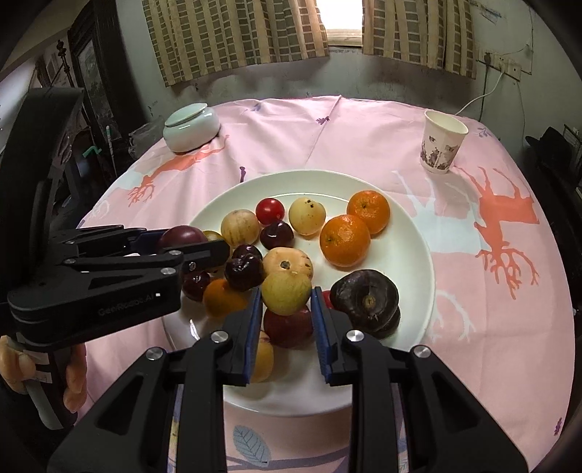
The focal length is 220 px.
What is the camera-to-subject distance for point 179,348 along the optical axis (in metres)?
0.155

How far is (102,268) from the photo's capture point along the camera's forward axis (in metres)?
0.078

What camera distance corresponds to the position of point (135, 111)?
113.6 cm

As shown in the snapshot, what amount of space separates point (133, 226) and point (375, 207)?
36.0cm

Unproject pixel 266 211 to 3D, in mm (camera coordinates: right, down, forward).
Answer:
(-23, -29, 238)

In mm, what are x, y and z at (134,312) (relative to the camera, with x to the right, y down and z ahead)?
(-61, 30, 70)

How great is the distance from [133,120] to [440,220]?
1.804 m

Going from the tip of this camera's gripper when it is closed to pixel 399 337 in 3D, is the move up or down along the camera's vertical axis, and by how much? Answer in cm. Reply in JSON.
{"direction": "down", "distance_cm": 4.1}

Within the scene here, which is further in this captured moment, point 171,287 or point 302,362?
point 302,362

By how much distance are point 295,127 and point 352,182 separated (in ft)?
0.794

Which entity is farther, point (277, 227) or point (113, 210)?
point (113, 210)

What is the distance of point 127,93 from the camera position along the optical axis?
100.4cm

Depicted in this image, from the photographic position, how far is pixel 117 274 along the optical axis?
0.235 feet

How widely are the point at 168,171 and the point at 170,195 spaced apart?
9.8 cm

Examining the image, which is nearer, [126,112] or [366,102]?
[366,102]

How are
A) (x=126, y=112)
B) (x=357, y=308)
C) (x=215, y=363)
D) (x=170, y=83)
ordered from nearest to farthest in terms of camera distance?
(x=215, y=363), (x=357, y=308), (x=170, y=83), (x=126, y=112)

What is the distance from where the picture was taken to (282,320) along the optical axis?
0.151 metres

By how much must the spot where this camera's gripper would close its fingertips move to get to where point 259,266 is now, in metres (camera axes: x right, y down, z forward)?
(-0.023, -0.014, 0.044)

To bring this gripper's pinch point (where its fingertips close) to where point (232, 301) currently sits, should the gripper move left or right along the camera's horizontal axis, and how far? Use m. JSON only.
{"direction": "left", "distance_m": 0.046}

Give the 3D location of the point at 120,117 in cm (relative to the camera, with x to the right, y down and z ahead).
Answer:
(-117.5, -84.6, 107.1)

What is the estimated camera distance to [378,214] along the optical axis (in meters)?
0.203

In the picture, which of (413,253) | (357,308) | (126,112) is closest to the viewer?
(357,308)

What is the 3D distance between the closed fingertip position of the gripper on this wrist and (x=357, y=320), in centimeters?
4.9

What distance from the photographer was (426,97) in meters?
0.704

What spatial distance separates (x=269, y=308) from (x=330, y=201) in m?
0.168

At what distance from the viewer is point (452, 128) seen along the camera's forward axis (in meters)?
0.240

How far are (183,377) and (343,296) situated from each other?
10.9 centimetres
